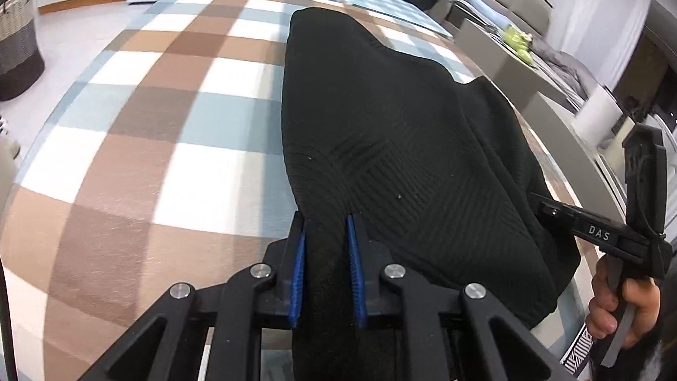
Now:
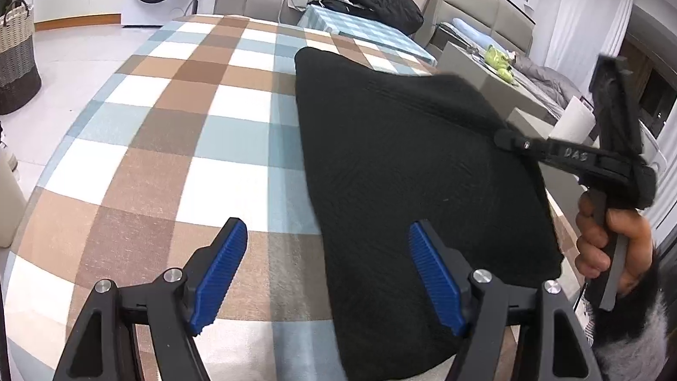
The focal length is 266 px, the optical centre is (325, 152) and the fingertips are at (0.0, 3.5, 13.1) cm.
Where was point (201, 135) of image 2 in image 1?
[189, 117]
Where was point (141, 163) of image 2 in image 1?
[119, 152]
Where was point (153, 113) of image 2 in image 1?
[137, 93]
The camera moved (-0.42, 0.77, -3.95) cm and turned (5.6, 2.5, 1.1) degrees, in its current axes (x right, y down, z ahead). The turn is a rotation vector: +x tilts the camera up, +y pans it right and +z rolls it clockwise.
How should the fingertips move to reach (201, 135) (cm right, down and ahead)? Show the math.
In image 1: (189, 117)
Lens distortion: too large to triangulate
Estimated depth ≈ 23.8 cm
Right of the camera ≈ -12.0 cm
Down from the camera ≈ -1.6 cm
From the fingertips = (right, down, depth) - fingertips = (-12.0, -1.6, 23.8) - (0.0, 3.5, 13.1) = (-12.0, -5.1, 10.7) cm
Is that point where the fingertips would close? no
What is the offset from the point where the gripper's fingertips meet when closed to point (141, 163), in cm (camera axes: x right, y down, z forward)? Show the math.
In image 1: (119, 152)
Lens distortion: too large to triangulate
Estimated depth ≈ 18.8 cm
Right of the camera ≈ -15.8 cm
Down from the camera ≈ 0.9 cm
From the fingertips = (right, down, depth) - fingertips = (-15.8, 0.9, 18.8) - (0.0, 3.5, 13.1) = (-15.8, -2.6, 5.7) cm
Is that point where the fingertips would close? no
